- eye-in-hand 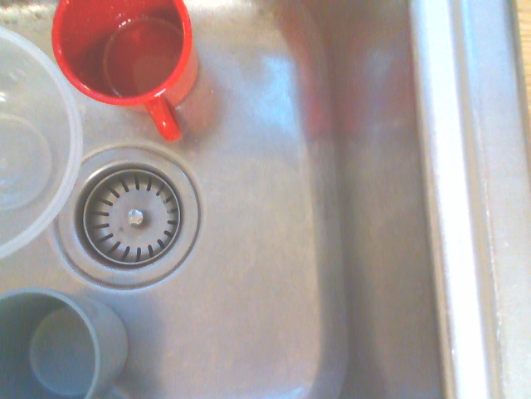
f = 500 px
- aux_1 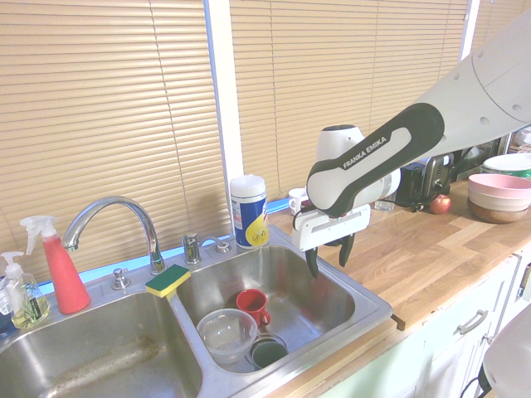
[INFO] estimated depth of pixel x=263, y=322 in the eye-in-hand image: 28.5 centimeters
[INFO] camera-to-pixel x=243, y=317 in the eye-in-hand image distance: 28.5 centimeters
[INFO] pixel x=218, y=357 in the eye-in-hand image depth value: 28.4 centimeters
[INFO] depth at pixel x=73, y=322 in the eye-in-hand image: 28.1 centimeters
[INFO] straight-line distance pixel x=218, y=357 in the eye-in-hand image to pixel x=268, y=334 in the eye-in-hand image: 3.1 centimeters
